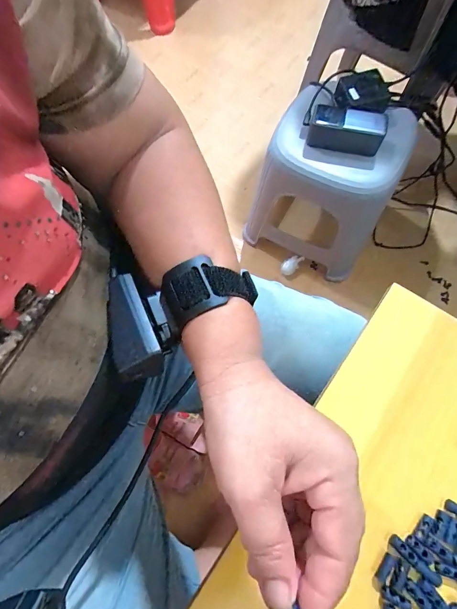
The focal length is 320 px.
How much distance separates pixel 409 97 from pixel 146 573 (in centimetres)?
91.1

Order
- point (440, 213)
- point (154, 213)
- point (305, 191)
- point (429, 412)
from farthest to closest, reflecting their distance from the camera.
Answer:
point (440, 213)
point (305, 191)
point (429, 412)
point (154, 213)

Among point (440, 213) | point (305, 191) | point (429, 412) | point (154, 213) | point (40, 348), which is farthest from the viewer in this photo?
point (440, 213)

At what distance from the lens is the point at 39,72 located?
0.150 meters

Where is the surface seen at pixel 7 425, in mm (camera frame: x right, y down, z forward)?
(-120, 66, 172)

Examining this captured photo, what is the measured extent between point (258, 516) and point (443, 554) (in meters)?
0.174

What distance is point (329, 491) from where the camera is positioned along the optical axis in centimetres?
14.6

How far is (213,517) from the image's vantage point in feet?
2.133

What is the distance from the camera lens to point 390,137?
2.023 feet

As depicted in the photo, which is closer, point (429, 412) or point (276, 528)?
point (276, 528)

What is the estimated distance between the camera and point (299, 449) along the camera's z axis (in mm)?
151

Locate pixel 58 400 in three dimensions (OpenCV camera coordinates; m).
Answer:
(-0.102, 0.057, 0.189)

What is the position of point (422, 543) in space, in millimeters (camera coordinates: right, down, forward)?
(137, 169, 224)

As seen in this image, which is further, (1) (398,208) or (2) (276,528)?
(1) (398,208)

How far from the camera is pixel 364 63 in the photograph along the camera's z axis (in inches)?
32.06

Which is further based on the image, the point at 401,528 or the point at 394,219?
the point at 394,219

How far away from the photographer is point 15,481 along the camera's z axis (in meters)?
0.184

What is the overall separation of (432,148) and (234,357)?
2.779 feet

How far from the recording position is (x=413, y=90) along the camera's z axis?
0.652 meters

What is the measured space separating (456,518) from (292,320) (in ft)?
0.655

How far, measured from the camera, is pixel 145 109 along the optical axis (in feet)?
0.673

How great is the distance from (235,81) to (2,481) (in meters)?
1.336

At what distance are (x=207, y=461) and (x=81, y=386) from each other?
0.567m
